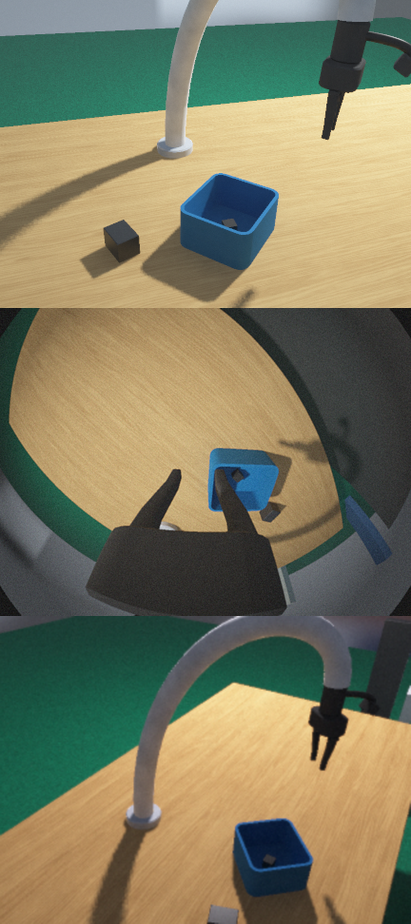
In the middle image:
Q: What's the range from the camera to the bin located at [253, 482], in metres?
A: About 0.403 m from the camera.
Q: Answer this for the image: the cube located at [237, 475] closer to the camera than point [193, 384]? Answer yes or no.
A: No
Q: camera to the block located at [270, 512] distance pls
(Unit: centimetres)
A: 41.6 cm, roughly.
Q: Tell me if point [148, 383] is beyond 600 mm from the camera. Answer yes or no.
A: No
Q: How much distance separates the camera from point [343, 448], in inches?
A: About 24.2 in from the camera.
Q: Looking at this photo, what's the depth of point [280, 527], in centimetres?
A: 52.6 cm from the camera.
